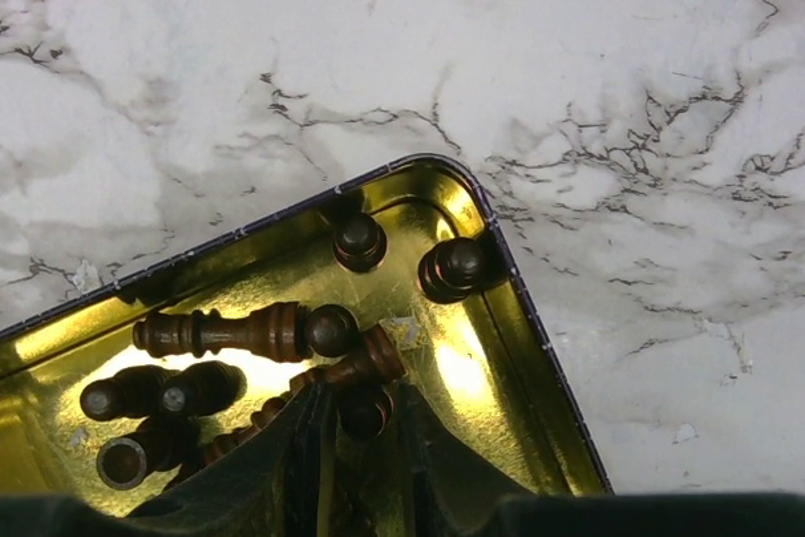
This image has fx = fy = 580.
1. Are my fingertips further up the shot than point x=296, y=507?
Yes
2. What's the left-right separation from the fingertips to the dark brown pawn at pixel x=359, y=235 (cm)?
Left: 0.1 centimeters
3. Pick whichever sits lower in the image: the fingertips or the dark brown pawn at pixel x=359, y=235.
The fingertips
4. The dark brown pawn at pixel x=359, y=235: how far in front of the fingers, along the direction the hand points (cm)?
3.0 centimeters
